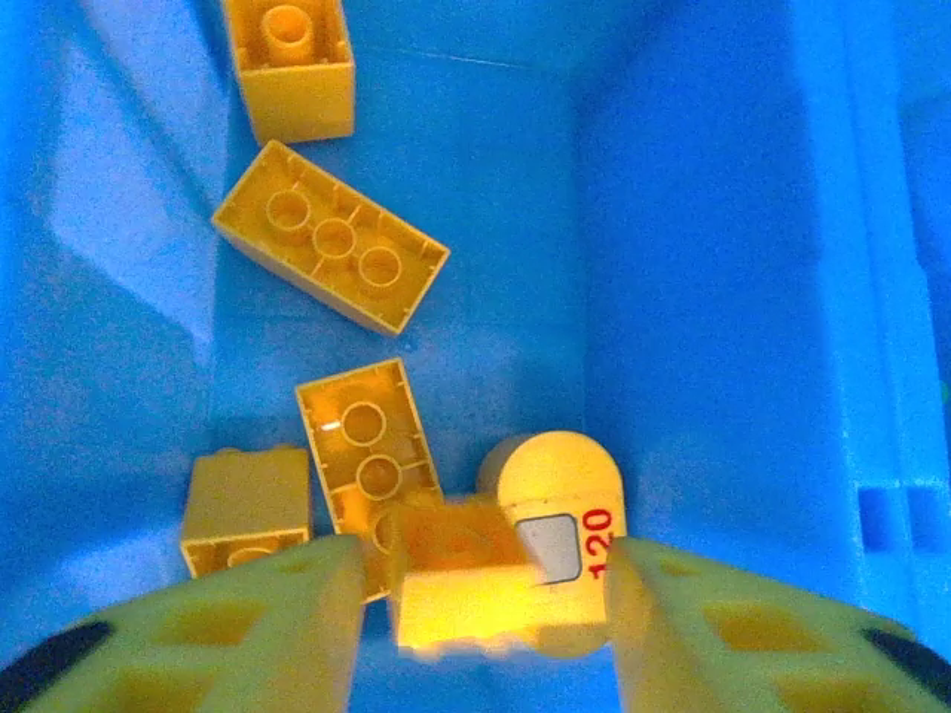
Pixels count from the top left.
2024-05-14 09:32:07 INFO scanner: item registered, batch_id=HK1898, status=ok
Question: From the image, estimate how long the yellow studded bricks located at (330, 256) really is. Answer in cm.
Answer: 6.4 centimetres

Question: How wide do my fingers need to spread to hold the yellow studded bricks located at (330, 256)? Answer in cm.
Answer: 3.2 centimetres

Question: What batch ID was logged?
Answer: HK1898

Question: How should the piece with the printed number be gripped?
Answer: Gently, by its flat sides

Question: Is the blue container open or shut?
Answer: The blue container is open.

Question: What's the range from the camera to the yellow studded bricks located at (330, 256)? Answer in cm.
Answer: 17.4 centimetres

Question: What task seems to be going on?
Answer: Picking up or dropping toy bricks in a bin

